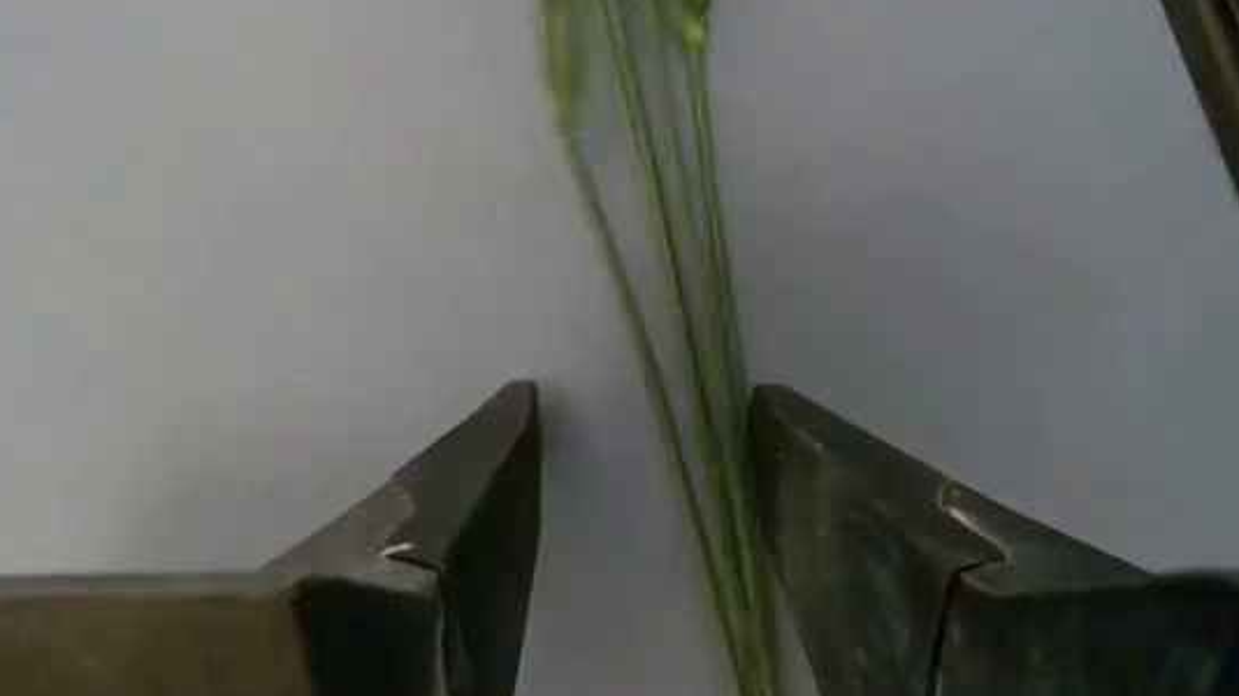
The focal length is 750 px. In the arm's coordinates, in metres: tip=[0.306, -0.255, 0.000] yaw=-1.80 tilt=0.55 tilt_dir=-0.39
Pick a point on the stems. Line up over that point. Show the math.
Stems: at (715, 564)
Spot straight below the gripper: (640, 424)
Offset right in the image ≈ 0.011 m
Offset up in the image ≈ -0.021 m
Image right, in the arm's axes = (cos(yaw), sin(yaw)) = (cos(-1.80), sin(-1.80)) = (-0.227, -0.974)
Image up, in the arm's axes = (-sin(yaw), cos(yaw)) = (0.974, -0.227)
Move = offset right × image right + offset up × image up = 0.011 × (-0.227, -0.974) + (-0.021) × (0.974, -0.227) = (-0.023, -0.006) m
Goal = tip + move = (0.306, -0.255) + (-0.023, -0.006) = (0.283, -0.261) m
Distance to move = √((-0.023)² + (-0.006)²) = 0.024 m
Lined up before the move (within 0.02 m)? 0.024 ≥ 0.02, so no
